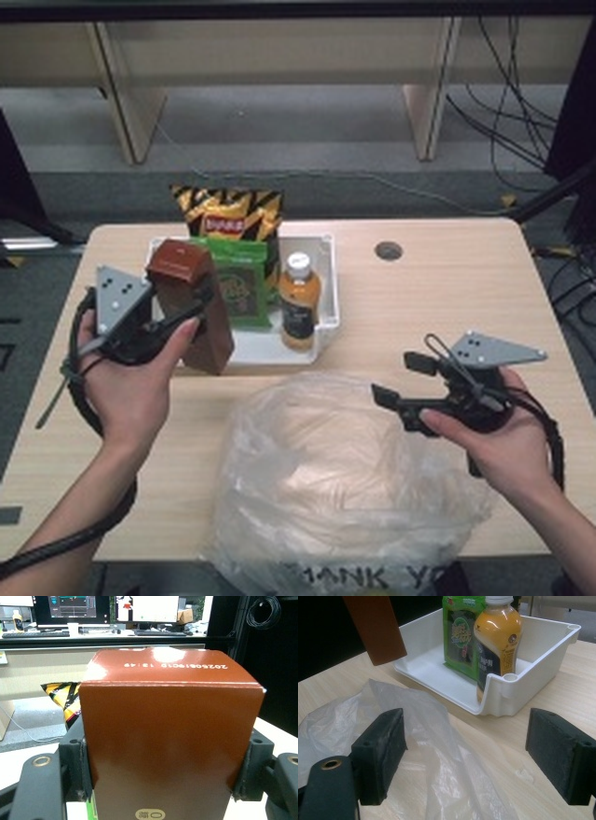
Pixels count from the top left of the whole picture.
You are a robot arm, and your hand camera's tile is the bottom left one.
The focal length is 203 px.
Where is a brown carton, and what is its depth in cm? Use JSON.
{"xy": [166, 736], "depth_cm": 6.9}
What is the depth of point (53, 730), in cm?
171.7
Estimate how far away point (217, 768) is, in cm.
7.6
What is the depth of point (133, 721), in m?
0.066
